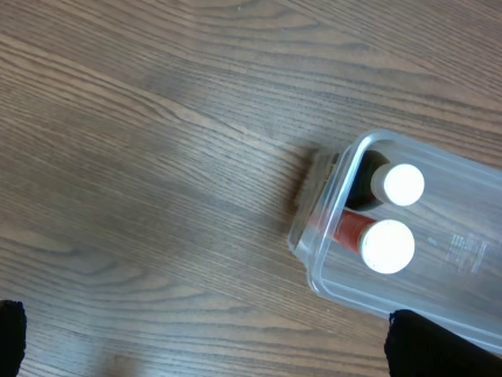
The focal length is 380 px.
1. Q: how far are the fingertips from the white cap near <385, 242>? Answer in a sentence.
I'd put it at 182 mm.
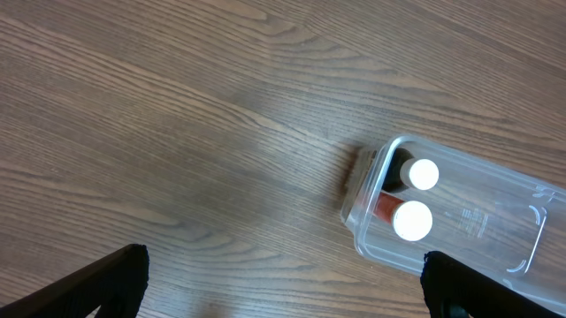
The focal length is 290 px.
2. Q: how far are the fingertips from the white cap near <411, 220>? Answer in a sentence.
I'd put it at 183 mm.
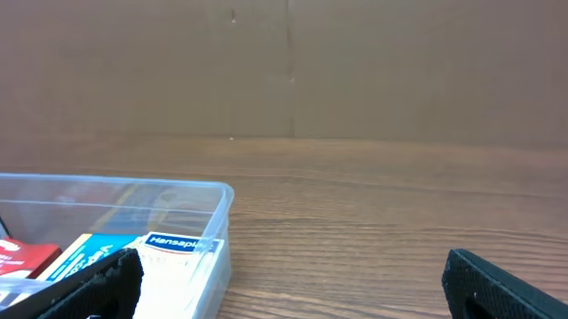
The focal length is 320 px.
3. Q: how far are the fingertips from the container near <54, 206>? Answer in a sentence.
I'd put it at 368 mm.
